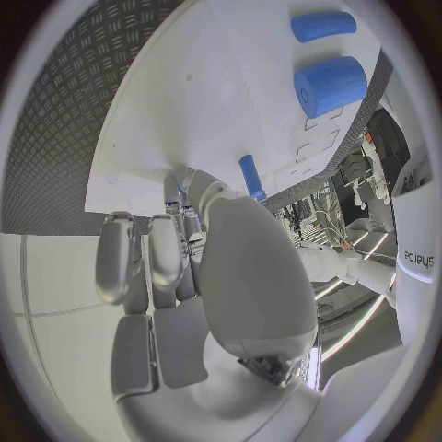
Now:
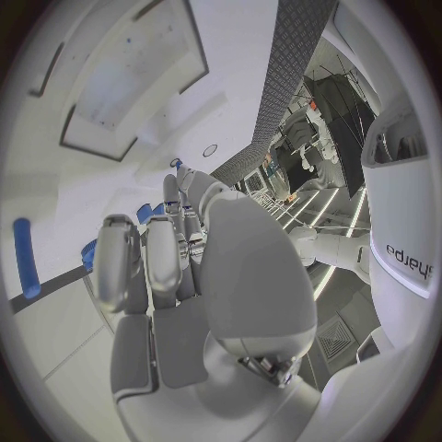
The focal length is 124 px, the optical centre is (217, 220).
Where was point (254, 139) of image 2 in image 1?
[323, 171]
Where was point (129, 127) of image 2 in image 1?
[306, 153]
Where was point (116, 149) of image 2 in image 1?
[298, 158]
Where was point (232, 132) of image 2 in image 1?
[318, 162]
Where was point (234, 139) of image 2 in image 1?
[317, 166]
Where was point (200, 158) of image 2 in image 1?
[300, 173]
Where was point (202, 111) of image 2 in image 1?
[315, 151]
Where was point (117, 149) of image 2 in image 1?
[298, 158]
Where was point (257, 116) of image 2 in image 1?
[332, 155]
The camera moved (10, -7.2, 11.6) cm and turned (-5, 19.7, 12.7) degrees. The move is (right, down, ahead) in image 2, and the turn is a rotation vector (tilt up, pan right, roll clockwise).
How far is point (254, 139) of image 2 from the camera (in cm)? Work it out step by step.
Match in image 1: (323, 171)
Lens distortion: too large to triangulate
Depth ≈ 23.6 cm
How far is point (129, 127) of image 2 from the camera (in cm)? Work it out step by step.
Match in image 1: (306, 153)
Lens distortion: too large to triangulate
Depth ≈ 4.9 cm
